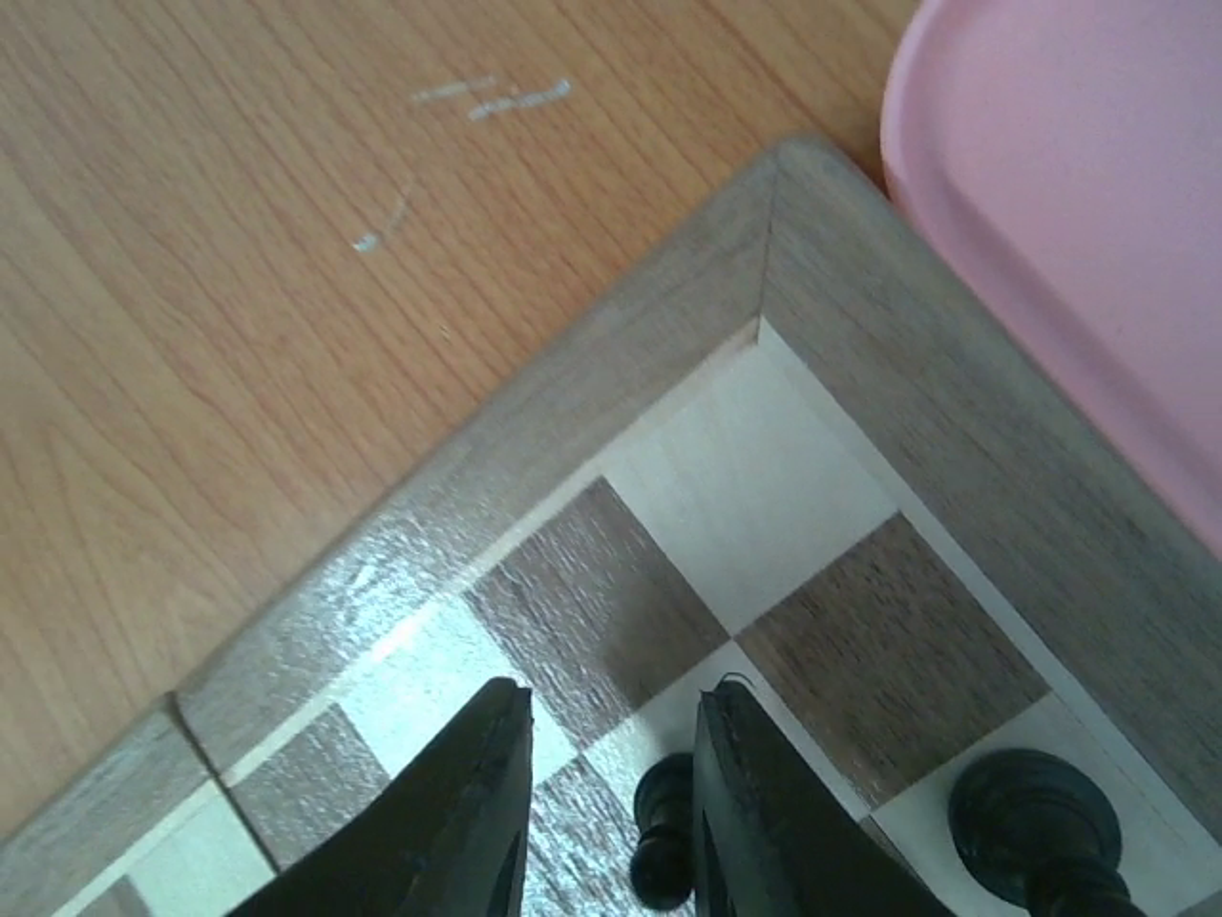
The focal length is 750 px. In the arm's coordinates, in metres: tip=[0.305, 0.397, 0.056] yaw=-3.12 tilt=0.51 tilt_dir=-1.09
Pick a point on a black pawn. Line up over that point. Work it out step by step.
Black pawn: pixel (663, 868)
Spot straight below the gripper: (647, 686)
Error right in the picture ≈ 0.007 m
Error up in the picture ≈ -0.016 m
Picture right, in the arm's axes = (cos(yaw), sin(yaw)) = (cos(-3.12), sin(-3.12)) = (-1.000, -0.022)
Picture up, in the arm's axes = (-sin(yaw), cos(yaw)) = (0.022, -1.000)
Move = error right * picture right + error up * picture up = 0.007 * (-1.000, -0.022) + (-0.016) * (0.022, -1.000) = (-0.007, 0.016) m
Goal = tip + move = (0.305, 0.397) + (-0.007, 0.016) = (0.298, 0.413) m
Distance to move = sqrt((-0.007)^2 + 0.016^2) = 0.017 m
Lined up already (within 0.02 m)? 0.017 < 0.02, so yes
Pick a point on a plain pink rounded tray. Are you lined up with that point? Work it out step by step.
Plain pink rounded tray: pixel (1054, 125)
Spot straight below the gripper: (647, 686)
Error right in the picture ≈ 0.061 m
Error up in the picture ≈ 0.087 m
Picture right, in the arm's axes = (cos(yaw), sin(yaw)) = (cos(-3.12), sin(-3.12)) = (-1.000, -0.022)
Picture up, in the arm's axes = (-sin(yaw), cos(yaw)) = (0.022, -1.000)
Move = error right * picture right + error up * picture up = 0.061 * (-1.000, -0.022) + 0.087 * (0.022, -1.000) = (-0.059, -0.088) m
Goal = tip + move = (0.305, 0.397) + (-0.059, -0.088) = (0.246, 0.309) m
Distance to move = sqrt((-0.059)^2 + (-0.088)^2) = 0.106 m
Lined up (within 0.02 m)? 0.106 >= 0.02, so no
